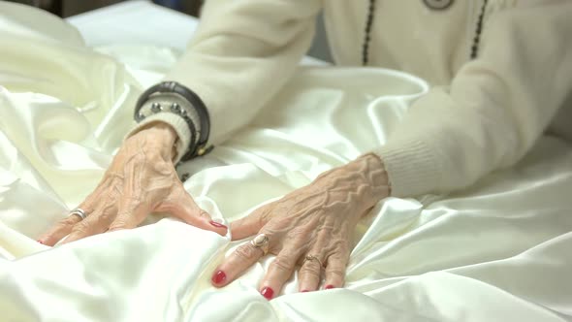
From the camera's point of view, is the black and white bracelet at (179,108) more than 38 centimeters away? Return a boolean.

true

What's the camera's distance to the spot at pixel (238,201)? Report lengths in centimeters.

83.2 centimeters

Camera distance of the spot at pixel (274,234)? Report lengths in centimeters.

77.7 centimeters

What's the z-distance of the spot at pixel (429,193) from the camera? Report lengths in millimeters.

874 millimeters

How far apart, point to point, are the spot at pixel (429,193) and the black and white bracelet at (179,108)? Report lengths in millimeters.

210 millimeters

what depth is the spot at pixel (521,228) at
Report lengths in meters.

0.831 meters

